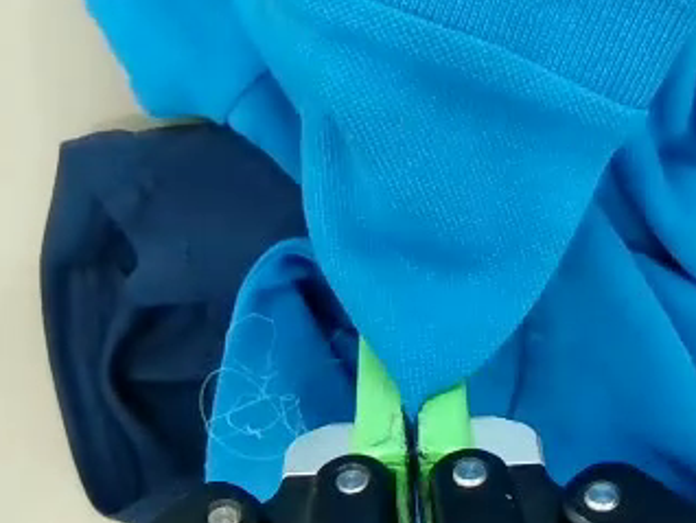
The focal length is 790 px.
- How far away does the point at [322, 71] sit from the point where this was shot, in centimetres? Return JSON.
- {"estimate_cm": 12.3}
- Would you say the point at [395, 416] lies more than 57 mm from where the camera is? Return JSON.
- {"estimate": true}
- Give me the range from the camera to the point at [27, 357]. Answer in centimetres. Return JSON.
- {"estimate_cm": 25.5}
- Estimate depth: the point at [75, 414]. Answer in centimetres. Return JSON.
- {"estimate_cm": 24.3}
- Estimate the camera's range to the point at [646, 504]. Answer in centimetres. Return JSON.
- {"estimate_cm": 9.7}
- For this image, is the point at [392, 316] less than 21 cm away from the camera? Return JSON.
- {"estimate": true}
